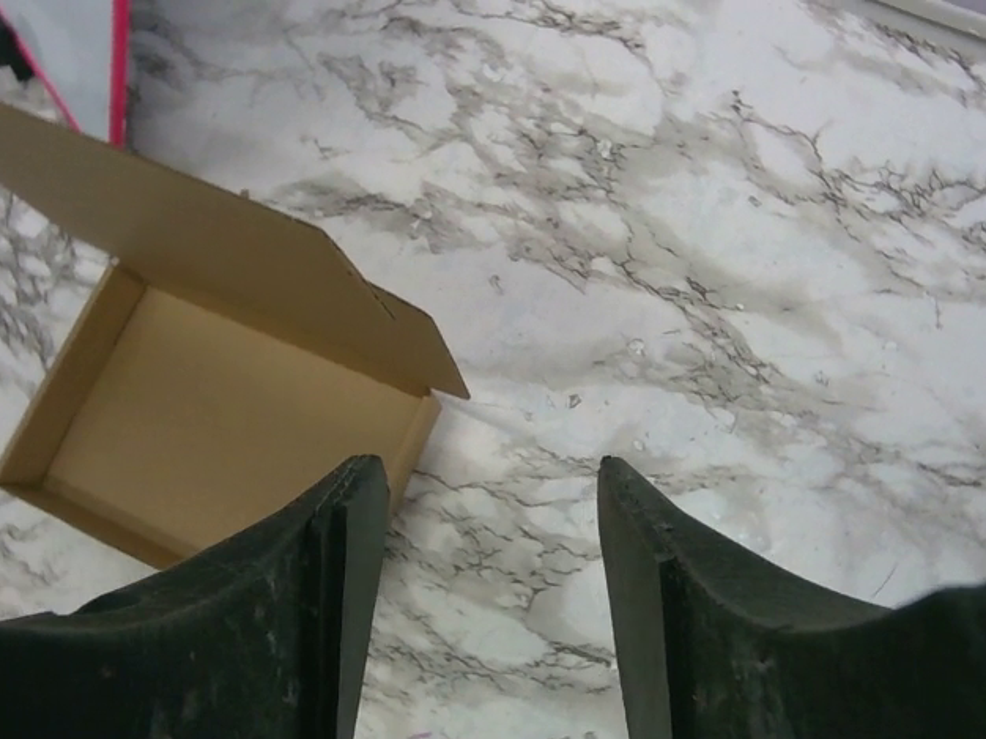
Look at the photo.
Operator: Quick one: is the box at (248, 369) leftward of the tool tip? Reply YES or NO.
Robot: YES
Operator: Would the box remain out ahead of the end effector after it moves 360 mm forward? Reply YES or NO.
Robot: NO
